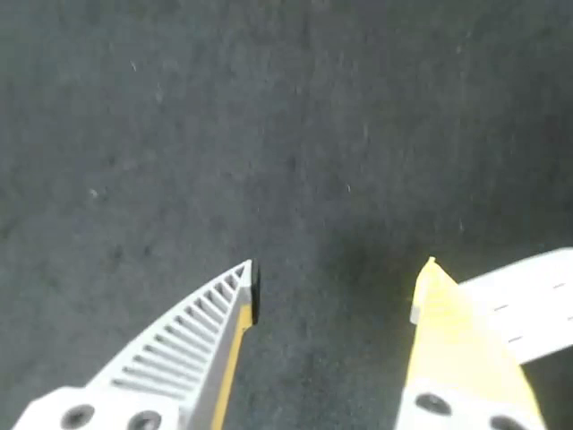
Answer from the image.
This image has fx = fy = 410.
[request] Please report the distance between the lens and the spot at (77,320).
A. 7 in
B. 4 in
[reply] A.
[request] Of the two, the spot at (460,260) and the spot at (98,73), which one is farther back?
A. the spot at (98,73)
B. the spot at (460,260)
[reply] A.
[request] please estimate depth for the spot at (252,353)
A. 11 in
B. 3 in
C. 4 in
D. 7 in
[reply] D.
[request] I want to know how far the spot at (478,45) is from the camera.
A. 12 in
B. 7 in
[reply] B.
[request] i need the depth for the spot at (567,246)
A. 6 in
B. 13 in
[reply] A.
